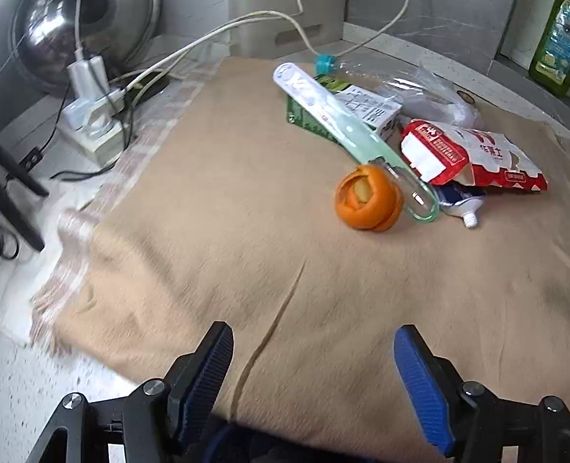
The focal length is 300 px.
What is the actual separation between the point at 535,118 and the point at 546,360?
476 mm

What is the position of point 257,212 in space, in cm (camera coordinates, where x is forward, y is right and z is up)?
(24.3, -2.2, 1.5)

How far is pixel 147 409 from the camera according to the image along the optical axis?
63 millimetres

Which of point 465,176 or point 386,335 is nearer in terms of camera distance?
point 386,335

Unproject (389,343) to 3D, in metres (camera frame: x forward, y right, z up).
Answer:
(0.170, 0.065, -0.070)

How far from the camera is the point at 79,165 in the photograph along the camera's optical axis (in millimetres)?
305

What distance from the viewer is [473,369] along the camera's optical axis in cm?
14.8

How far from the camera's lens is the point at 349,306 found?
19.2cm

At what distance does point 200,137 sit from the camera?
12.14 inches

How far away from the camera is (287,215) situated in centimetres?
24.1

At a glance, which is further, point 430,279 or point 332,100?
point 332,100

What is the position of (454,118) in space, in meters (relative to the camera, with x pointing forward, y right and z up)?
(0.291, 0.193, 0.135)

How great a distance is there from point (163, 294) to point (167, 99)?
0.314m

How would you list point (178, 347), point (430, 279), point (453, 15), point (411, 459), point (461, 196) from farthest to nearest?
point (453, 15)
point (461, 196)
point (430, 279)
point (178, 347)
point (411, 459)

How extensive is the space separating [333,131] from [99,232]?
222 millimetres

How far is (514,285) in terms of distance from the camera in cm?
18.6

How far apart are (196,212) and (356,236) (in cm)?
13.1

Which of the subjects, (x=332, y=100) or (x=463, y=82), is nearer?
(x=332, y=100)

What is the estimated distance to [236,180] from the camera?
0.870 ft

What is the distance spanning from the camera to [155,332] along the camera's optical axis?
174mm

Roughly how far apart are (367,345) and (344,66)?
14.39 inches

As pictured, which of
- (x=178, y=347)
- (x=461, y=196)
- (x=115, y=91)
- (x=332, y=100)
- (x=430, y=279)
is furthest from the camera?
(x=115, y=91)

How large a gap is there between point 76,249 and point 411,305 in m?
0.265
